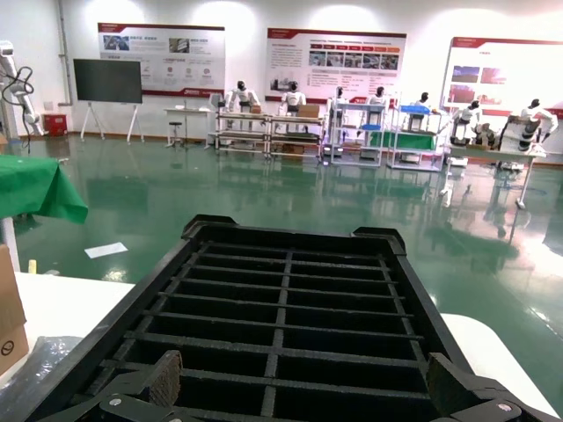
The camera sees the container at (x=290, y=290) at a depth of 0.441 meters.
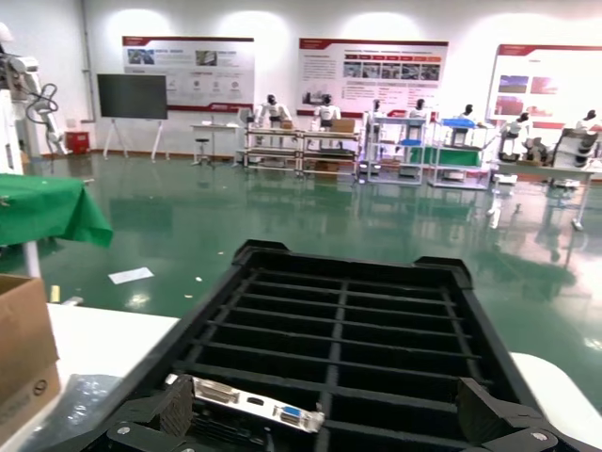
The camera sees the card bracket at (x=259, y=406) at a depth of 0.298 meters.
